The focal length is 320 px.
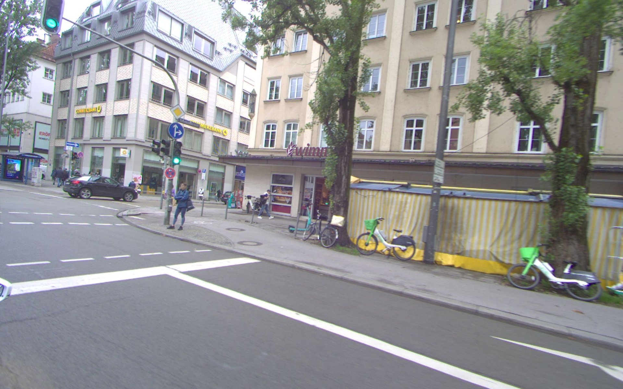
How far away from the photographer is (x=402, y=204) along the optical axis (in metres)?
10.5

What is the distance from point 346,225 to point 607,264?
6920mm

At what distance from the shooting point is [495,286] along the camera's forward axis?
734cm

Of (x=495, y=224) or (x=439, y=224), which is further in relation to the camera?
(x=439, y=224)

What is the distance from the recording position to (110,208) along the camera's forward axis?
16.7 meters

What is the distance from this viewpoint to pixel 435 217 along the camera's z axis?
9.26 meters

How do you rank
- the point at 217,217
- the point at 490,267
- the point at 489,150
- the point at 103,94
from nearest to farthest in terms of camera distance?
the point at 490,267, the point at 489,150, the point at 217,217, the point at 103,94

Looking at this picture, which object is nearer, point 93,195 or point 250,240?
point 250,240

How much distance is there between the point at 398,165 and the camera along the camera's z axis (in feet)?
51.1

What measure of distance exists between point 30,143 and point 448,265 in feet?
186

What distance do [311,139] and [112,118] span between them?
2398 centimetres

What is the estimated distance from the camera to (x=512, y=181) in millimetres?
14258

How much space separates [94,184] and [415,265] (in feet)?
67.0

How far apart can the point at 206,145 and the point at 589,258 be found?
118 ft

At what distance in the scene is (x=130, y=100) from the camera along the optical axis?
3072 centimetres

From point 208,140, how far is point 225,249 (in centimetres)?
3127

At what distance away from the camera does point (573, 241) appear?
7607mm

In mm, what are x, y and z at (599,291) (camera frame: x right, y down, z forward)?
(6372, 1887, 7122)

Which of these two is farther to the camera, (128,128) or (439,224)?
(128,128)

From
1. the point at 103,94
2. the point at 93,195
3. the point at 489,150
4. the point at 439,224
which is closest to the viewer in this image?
the point at 439,224

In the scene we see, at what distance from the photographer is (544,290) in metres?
7.61

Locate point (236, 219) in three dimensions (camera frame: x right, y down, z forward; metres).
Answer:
(-4.11, 0.85, 17.12)

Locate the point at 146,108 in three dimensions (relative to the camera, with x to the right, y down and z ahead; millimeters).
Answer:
(-15974, -8773, 30666)
